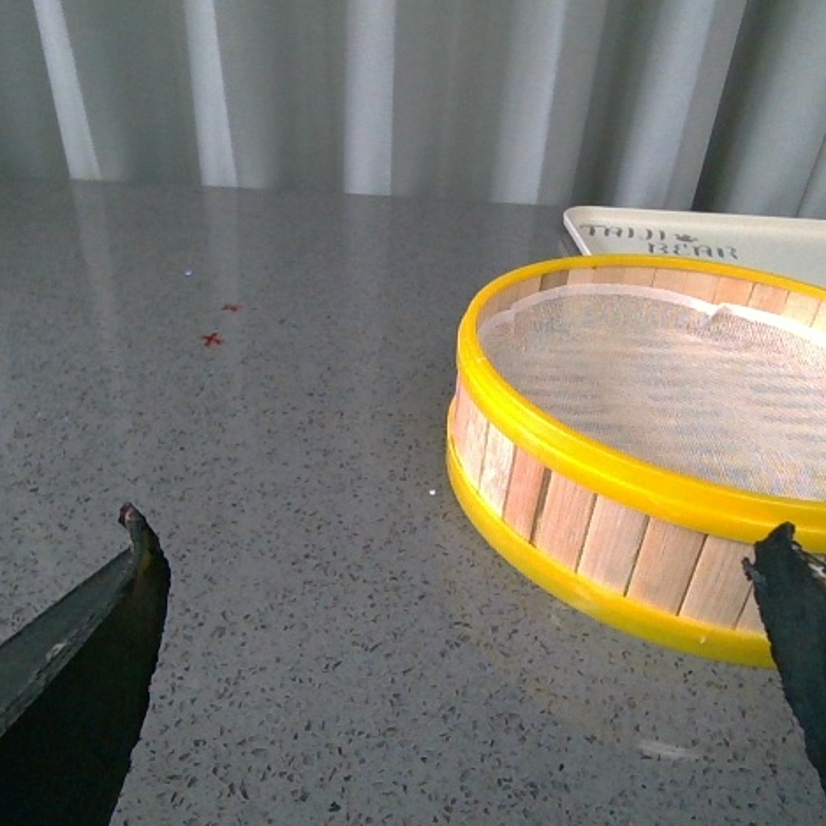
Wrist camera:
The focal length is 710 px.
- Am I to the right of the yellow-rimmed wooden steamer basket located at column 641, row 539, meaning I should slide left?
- no
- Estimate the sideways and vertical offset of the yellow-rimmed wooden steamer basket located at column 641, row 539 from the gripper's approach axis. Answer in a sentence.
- In the gripper's own frame, pointing the fingers straight at the yellow-rimmed wooden steamer basket located at column 641, row 539 calls for a shift of 0.073 m to the right and 0.081 m down.
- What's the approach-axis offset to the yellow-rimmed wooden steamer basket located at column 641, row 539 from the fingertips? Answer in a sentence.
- The gripper's remaining advance to be level with the yellow-rimmed wooden steamer basket located at column 641, row 539 is 0.101 m.
